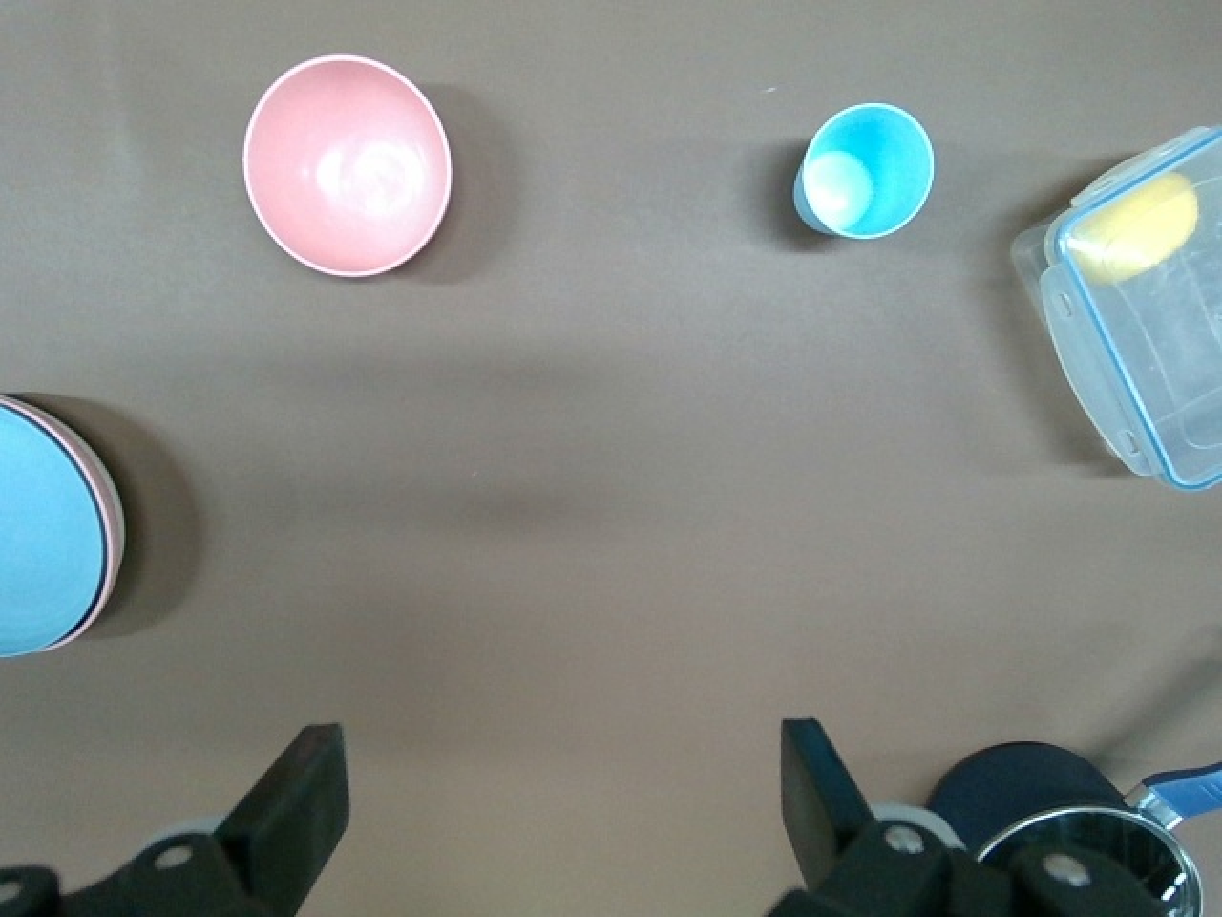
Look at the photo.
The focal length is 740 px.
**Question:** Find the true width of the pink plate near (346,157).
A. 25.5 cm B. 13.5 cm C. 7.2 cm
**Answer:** B. 13.5 cm

